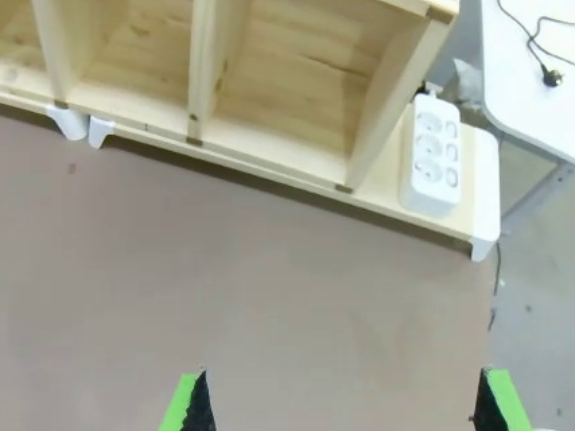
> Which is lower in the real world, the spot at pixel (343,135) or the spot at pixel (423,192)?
The spot at pixel (343,135).
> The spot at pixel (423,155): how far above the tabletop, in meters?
About 0.088 metres.
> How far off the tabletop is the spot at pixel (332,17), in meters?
About 0.163 metres.
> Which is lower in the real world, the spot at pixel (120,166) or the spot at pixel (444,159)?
The spot at pixel (120,166).
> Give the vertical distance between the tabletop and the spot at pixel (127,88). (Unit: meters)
About 0.070 metres.
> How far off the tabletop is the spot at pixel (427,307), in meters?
About 0.000 metres.
